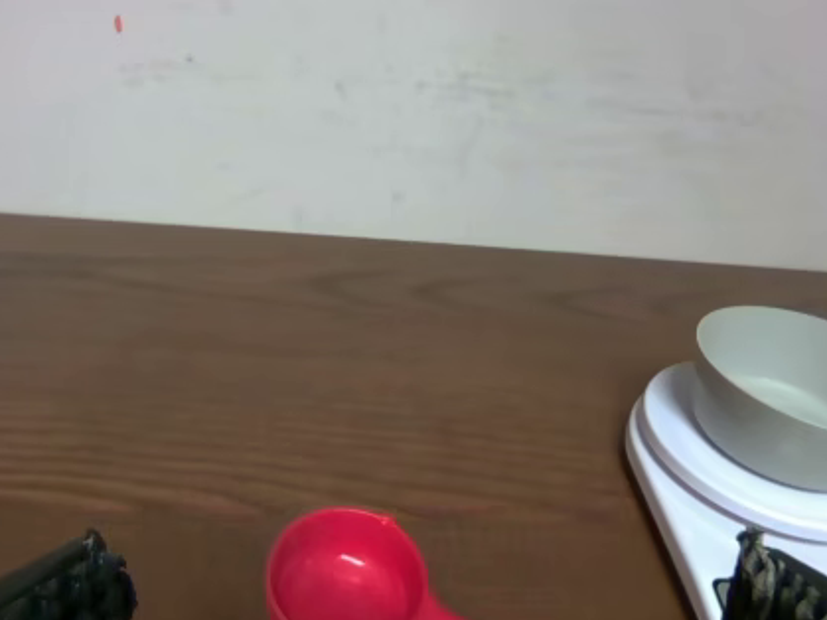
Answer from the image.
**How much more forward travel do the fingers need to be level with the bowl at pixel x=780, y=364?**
26.8 cm.

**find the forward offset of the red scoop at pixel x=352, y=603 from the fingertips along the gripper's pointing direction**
Roughly 12.7 cm.

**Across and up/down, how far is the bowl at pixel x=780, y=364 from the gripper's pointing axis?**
You'd move 20.7 cm to the right and 10.0 cm down.

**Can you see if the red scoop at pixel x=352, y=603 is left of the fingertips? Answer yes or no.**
yes

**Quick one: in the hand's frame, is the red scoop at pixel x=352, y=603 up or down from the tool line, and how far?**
Go 14.2 cm down.

